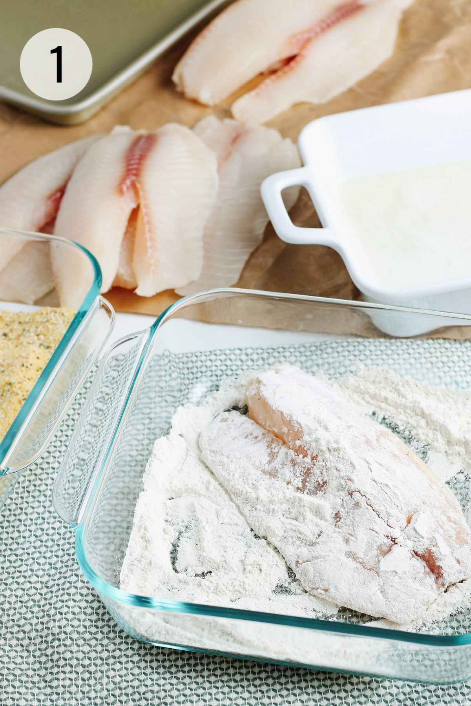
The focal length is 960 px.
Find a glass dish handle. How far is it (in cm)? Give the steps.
Location: (96, 426)
Opposite edges: (62, 518), (134, 333)
Size in the image = √((134 - 62)² + (518 - 333)²) = 199 px
Real size ≈ 11.0 cm
Distance from the camera = focal length × real size / size in the image = 960 × 11.0 / 199 = 53.1 cm
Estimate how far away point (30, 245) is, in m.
0.656
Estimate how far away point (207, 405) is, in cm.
57.4
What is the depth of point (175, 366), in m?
0.585
